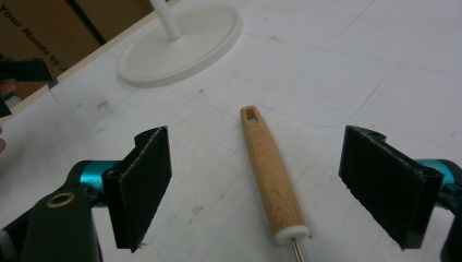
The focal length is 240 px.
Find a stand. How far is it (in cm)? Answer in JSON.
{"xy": [182, 42], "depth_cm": 36.2}
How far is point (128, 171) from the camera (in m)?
0.07
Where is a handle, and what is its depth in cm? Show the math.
Location: (270, 175)
Opposite edges: (258, 190), (290, 178)
Apparent size = sqrt((290 - 258)**2 + (190 - 178)**2) = 34 px
Actual size ~ 2.3 cm
Distance from the camera = focal length * actual size / apparent size = 240 * 2.3 / 34 = 16.2 cm
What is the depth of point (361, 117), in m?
0.19
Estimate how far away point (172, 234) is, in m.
0.17
